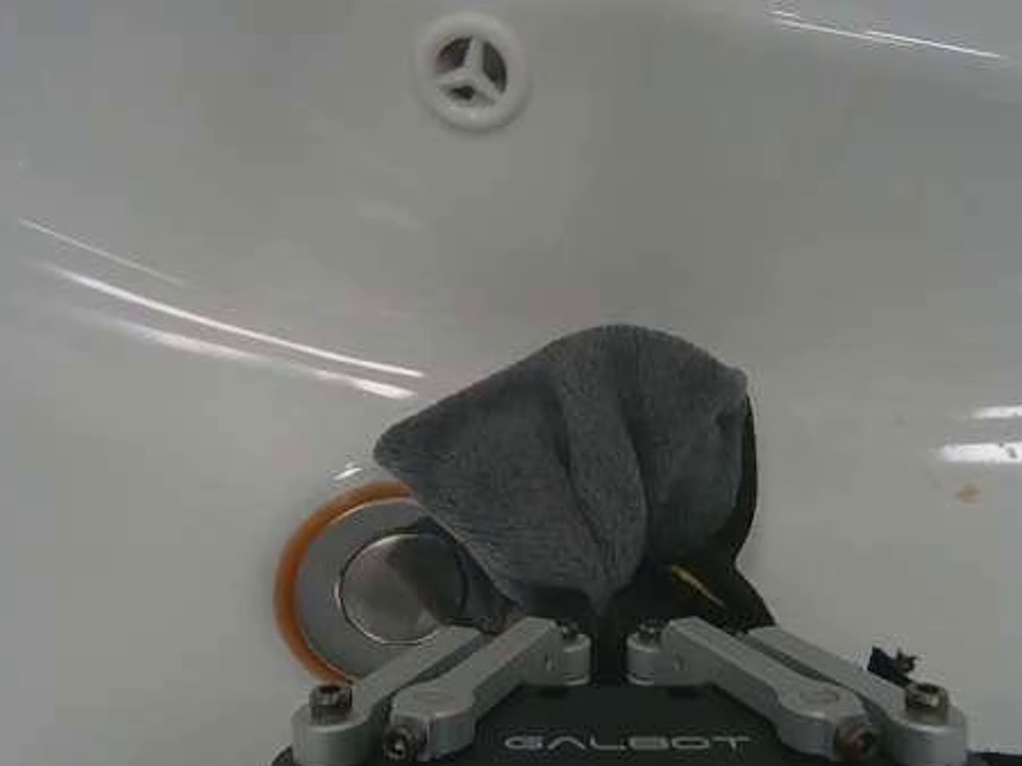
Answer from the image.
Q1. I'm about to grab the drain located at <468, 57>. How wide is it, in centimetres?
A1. 2.6

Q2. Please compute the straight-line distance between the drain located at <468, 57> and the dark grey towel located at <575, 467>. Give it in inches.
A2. 3.9

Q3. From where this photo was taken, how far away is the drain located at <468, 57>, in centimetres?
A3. 20.5

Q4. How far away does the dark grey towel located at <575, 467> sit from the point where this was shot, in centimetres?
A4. 18.1

